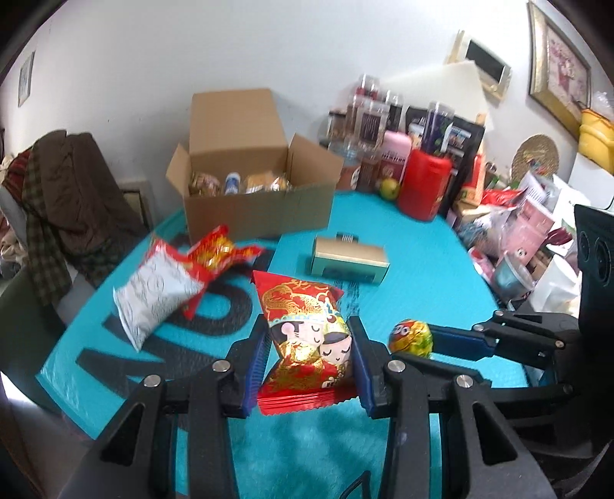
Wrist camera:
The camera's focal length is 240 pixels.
From the camera's view, the space between the red canister at pixel (422,182) and the red packet at pixel (221,251) lies on which side of the red canister at pixel (422,182), left or right?
A. left
B. right
Answer: A
From the camera's angle, does the red canister at pixel (422,182) head right if it's pushed away from the cartoon couple at pixel (305,338)?
A. no
B. yes
Answer: B
If this photo were converted to a disparity image with closer points shown lighter, which would be lighter, the red packet at pixel (221,251) or the cartoon couple at pixel (305,338)?
A. the cartoon couple
B. the red packet
Answer: A
